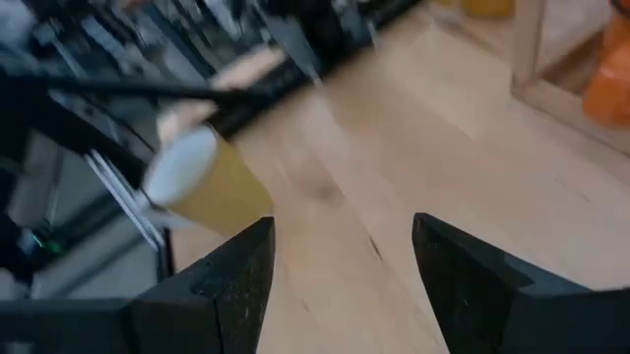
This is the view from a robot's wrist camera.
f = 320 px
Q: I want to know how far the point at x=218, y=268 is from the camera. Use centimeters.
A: 6.8 cm
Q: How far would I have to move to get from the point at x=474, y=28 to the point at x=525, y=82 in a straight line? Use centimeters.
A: 12.7 cm
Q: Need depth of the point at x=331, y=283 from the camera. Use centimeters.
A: 30.8 cm
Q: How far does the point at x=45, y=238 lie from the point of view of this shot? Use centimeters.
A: 51.3 cm
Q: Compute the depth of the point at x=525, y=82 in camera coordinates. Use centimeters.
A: 32.1 cm
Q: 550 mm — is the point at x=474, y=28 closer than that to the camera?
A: yes
